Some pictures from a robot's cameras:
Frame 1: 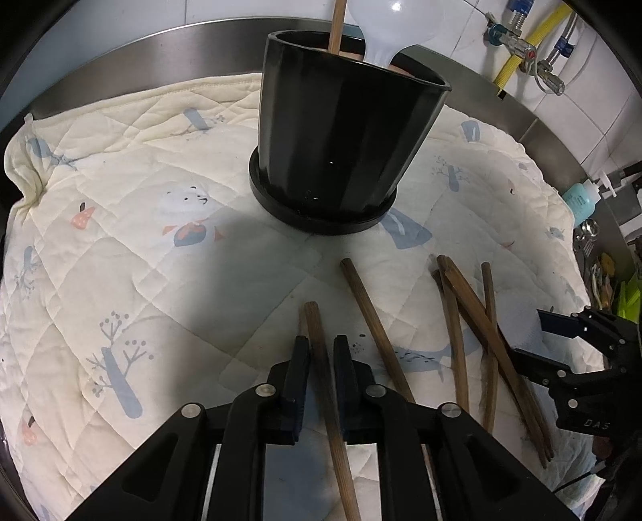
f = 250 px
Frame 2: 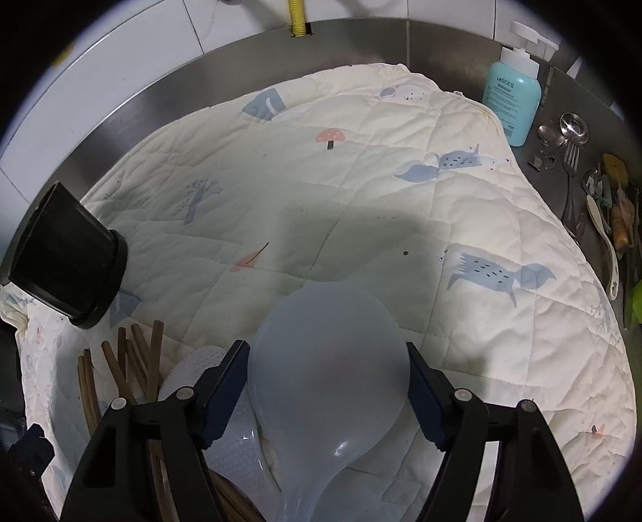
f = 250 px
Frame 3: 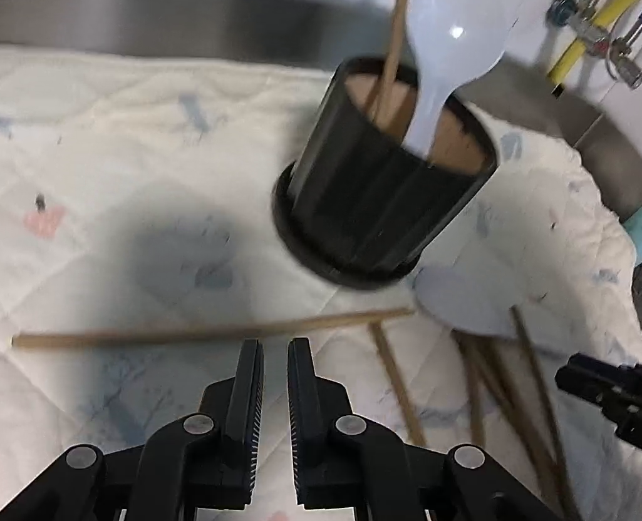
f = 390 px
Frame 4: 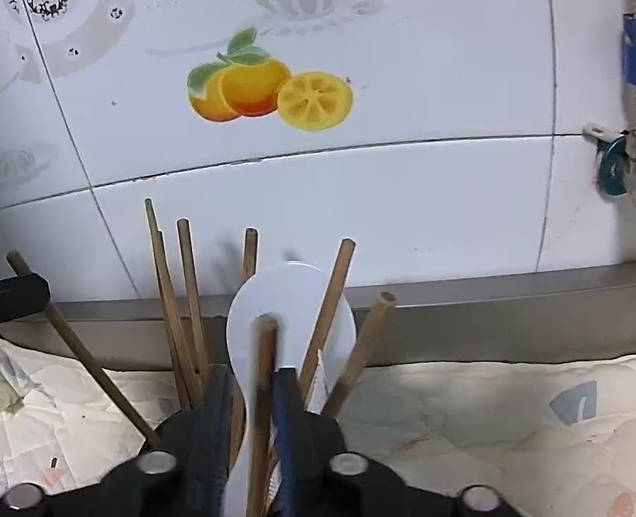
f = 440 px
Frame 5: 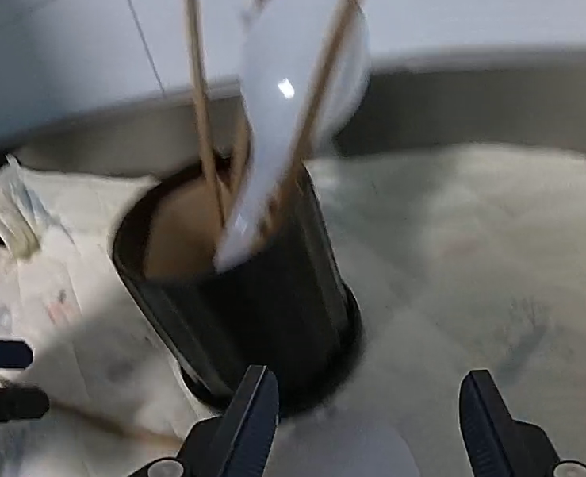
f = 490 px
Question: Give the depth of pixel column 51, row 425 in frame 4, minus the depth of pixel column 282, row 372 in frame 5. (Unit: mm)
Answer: 132

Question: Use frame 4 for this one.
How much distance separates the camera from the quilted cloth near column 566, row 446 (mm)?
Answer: 288

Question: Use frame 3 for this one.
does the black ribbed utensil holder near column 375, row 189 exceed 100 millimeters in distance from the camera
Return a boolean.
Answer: true

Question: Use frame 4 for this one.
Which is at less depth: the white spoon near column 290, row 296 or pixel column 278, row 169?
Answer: white spoon near column 290, row 296

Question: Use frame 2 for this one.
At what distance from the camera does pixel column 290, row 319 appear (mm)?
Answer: 119

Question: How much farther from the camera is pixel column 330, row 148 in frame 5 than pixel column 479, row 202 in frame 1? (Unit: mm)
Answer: 111

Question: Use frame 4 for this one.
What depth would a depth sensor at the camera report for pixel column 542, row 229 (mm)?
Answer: 289

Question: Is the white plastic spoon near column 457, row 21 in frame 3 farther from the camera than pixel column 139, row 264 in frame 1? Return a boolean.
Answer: true

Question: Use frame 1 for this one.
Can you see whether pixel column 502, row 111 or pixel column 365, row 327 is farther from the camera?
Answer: pixel column 502, row 111

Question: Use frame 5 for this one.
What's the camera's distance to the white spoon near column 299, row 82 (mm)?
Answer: 217

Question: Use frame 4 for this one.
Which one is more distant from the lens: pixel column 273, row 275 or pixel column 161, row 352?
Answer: pixel column 161, row 352

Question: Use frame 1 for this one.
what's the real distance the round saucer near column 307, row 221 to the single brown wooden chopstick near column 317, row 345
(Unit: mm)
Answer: 74

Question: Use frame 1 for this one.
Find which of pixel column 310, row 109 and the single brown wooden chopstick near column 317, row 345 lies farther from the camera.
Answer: single brown wooden chopstick near column 317, row 345

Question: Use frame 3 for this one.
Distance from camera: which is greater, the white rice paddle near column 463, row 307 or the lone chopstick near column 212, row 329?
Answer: white rice paddle

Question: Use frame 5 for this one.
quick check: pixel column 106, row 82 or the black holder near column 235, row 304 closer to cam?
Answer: black holder near column 235, row 304

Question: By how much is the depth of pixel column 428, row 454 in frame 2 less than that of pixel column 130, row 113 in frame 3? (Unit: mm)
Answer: 155

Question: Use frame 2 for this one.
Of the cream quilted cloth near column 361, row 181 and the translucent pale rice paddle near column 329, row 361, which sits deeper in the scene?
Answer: cream quilted cloth

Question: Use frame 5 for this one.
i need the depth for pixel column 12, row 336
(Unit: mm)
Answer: 374

